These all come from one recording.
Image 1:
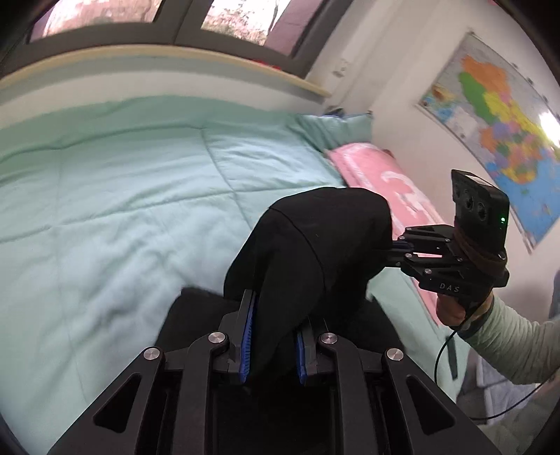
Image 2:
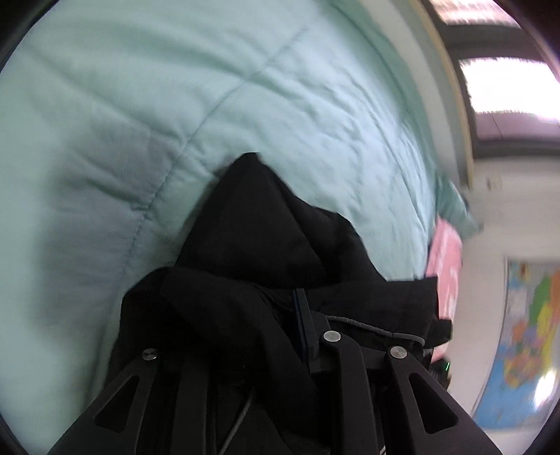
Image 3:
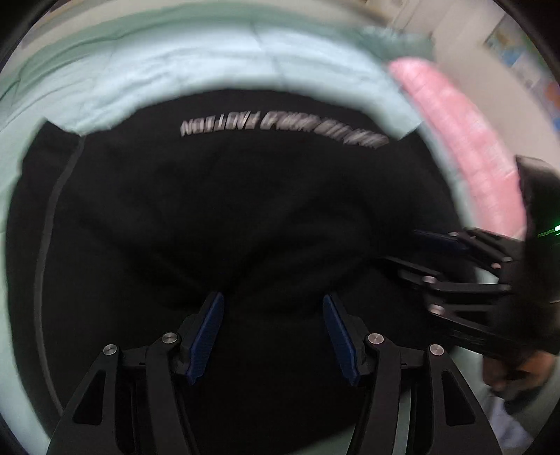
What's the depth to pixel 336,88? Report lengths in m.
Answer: 0.338 m
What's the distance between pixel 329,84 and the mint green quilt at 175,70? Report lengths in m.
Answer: 0.293 m
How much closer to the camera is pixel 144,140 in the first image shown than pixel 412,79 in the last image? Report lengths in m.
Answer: 0.092 m
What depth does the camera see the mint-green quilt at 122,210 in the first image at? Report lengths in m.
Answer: 0.303 m
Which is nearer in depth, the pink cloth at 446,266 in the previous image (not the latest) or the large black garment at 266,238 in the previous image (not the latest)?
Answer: the large black garment
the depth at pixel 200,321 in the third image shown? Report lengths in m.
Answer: 0.087 m
